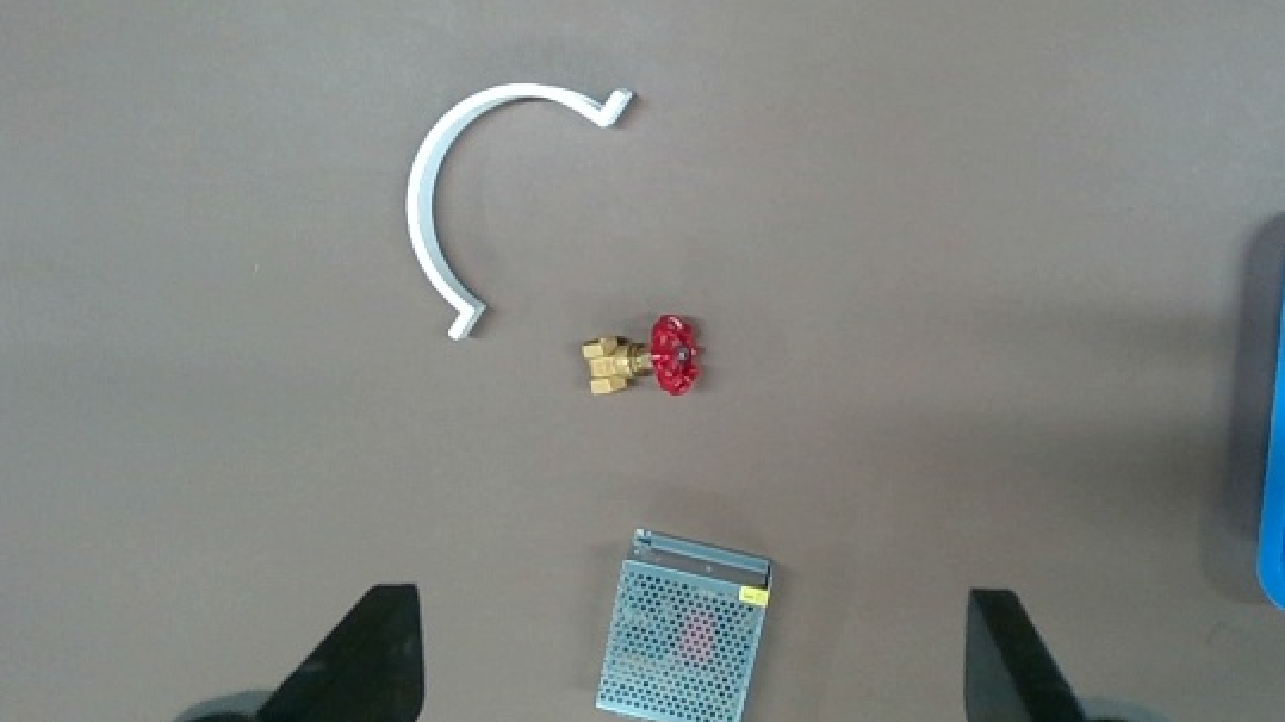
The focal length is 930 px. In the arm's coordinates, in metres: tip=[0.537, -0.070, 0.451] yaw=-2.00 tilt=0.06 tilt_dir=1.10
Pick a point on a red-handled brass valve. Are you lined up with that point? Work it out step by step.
Red-handled brass valve: at (673, 353)
Where the gripper would land: (777, 324)
Gap right in the image: about -0.065 m
Gap up in the image: about -0.012 m
Image right, in the arm's axes = (cos(yaw), sin(yaw)) = (cos(-2.00), sin(-2.00)) = (-0.416, -0.909)
Image up, in the arm's axes = (-sin(yaw), cos(yaw)) = (0.909, -0.416)
Move = gap right * image right + gap up * image up = -0.065 * (-0.416, -0.909) + (-0.012) * (0.909, -0.416) = (0.016, 0.064) m
Target = tip + move = (0.537, -0.070) + (0.016, 0.064) = (0.553, -0.006) m
Length of the move = sqrt(0.016^2 + 0.064^2) = 0.066 m
Lined up (within 0.02 m)? 0.066 >= 0.02, so no
